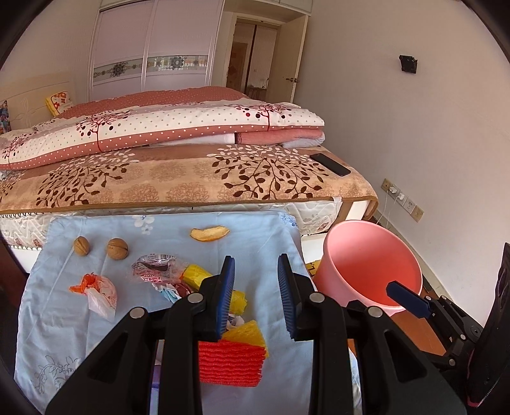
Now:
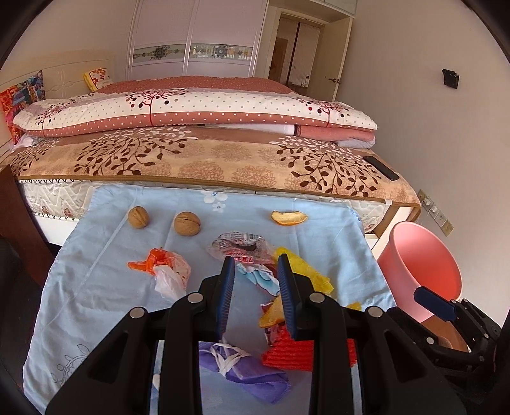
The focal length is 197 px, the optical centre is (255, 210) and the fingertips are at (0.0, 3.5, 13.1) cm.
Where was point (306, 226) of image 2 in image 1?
[229, 239]
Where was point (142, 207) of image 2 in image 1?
[84, 237]
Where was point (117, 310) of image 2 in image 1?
[68, 326]
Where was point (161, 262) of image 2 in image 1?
[90, 285]
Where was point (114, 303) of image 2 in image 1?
[67, 320]
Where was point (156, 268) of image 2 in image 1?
[86, 291]
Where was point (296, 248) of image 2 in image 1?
[216, 263]
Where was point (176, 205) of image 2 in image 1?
[111, 232]
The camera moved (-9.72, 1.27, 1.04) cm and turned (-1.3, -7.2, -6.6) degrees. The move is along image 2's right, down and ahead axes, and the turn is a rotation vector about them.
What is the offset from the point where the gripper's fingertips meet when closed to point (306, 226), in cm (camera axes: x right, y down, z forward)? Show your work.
Same point in image 1: (229, 239)
Lens distortion: small
With the camera's turn undone = (229, 239) rotated by (1.3, 7.2, 6.6) degrees = (251, 232)
Parallax in x = 251 - 306 = -55 px
Pixels from centre = 251 - 255 = -4 px
Depth = (focal length × move right - pixels from centre × move ahead) / parallax = (197 × (-9.72) - (-4) × 1.04) / (-55) = (-1914.84 - (-4.16)) / (-55) = -1910.68 / (-55) = 34.7 cm
Right of the camera ≈ 9.2 cm
Down from the camera ≈ 2.8 cm
Offset = (right, down, depth) - fingertips = (9.2, 2.8, 34.7) - (0.0, 3.5, 13.1) = (9.2, -0.7, 21.6) cm
Between the fingers? no
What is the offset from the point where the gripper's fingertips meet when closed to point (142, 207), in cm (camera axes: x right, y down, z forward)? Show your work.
Same point in image 1: (84, 237)
Lens distortion: too large to triangulate
Depth by eye ≈ 27.3 cm
Right of the camera ≈ -17.8 cm
Down from the camera ≈ -0.5 cm
Offset = (right, down, depth) - fingertips = (-17.8, -0.5, 27.3) - (0.0, 3.5, 13.1) = (-17.8, -4.0, 14.2) cm
Between the fingers? no
